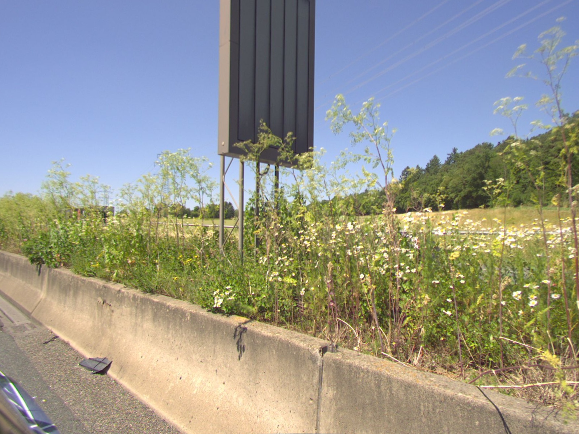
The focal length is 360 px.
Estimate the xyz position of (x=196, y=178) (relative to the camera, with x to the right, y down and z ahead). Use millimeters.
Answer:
(-1173, -477, 4633)

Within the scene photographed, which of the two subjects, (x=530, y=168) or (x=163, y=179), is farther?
(x=163, y=179)

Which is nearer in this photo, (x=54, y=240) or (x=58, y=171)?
(x=54, y=240)

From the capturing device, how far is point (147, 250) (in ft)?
13.9

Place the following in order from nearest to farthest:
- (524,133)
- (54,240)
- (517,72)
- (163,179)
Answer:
1. (517,72)
2. (524,133)
3. (163,179)
4. (54,240)

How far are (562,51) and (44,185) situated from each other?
727cm

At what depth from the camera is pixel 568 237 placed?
175 cm

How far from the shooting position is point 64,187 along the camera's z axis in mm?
6442

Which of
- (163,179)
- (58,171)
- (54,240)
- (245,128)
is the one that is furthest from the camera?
(58,171)

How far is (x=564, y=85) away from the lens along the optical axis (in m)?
1.33

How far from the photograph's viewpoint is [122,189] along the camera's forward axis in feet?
15.1

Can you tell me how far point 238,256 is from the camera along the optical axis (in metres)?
4.58

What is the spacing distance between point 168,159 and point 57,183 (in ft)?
8.48

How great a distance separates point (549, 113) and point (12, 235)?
1173 centimetres

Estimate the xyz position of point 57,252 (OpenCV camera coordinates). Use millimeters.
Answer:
(-3794, 570, 6079)

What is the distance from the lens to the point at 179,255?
4.60 meters

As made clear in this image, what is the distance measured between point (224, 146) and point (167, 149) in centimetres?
171

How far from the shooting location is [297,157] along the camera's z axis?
3.31 m

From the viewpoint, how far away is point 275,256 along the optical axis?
4298 mm

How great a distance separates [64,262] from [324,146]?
4.76m

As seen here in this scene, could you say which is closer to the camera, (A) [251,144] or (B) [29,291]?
(A) [251,144]

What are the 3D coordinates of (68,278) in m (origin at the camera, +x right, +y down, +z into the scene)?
(-3.07, 0.83, 5.16)

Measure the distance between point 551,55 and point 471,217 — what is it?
0.83m
